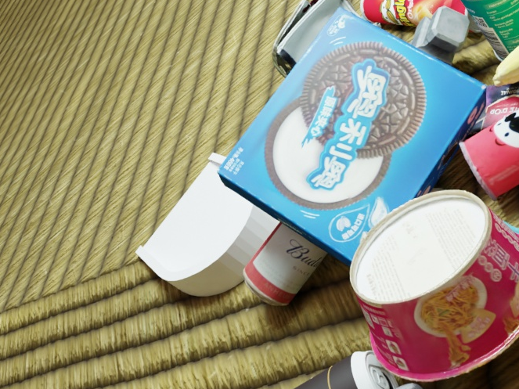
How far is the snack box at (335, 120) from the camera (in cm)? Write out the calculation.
Opposite edges: (416, 47), (294, 230)
True size ≈ 23.9 cm
Size in the image = sqrt((416 - 294)^2 + (230 - 47)^2) = 220 px
Focal length ≈ 720 px
Distance from the camera = focal length * true size / size in the image = 720 * 23.9 / 220 = 78.2 cm
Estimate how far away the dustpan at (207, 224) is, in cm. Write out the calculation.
Opposite edges: (223, 157), (142, 261)
True size ≈ 18.5 cm
Size in the image = sqrt((223 - 142)^2 + (261 - 157)^2) = 132 px
Distance from the camera = focal length * true size / size in the image = 720 * 18.5 / 132 = 100.9 cm
